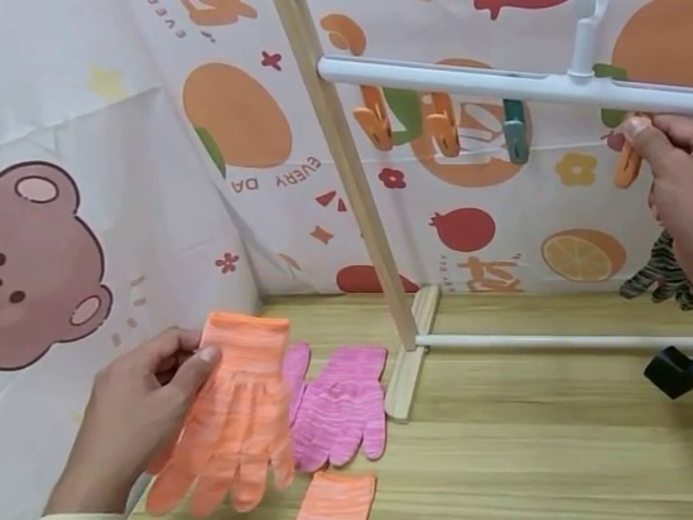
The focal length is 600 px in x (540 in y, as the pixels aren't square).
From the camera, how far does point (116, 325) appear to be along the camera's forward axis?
25.72 inches

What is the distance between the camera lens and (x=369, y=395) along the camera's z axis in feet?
2.148

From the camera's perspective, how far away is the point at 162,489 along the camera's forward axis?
512mm

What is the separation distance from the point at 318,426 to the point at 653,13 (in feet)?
1.737

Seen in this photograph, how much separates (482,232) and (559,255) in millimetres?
99

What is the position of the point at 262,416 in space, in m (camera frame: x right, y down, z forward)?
(-0.066, 0.142, 0.523)

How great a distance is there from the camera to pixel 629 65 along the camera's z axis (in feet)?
1.575

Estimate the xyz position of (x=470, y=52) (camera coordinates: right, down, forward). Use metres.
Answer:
(0.109, -0.205, 0.514)

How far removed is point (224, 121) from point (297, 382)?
1.148m

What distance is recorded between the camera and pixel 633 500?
0.485 metres

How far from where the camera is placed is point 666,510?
47.2cm

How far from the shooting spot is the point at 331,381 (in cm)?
68.6

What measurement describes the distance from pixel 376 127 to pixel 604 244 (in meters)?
0.342

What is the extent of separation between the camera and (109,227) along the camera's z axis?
601mm

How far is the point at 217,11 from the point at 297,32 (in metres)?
0.179

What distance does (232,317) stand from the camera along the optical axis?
505mm

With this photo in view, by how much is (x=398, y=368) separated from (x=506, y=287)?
0.621ft

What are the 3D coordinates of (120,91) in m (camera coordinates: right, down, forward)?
(-0.191, -0.164, 0.577)
